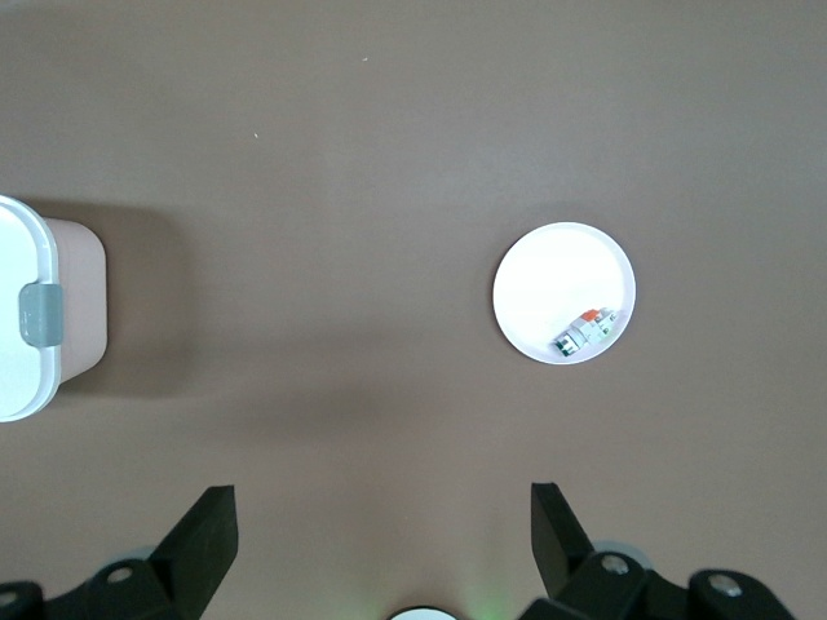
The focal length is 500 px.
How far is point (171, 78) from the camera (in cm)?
62.8
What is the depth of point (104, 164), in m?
0.642
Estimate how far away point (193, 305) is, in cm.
66.5
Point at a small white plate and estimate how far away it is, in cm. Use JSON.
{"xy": [566, 270], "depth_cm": 65.3}
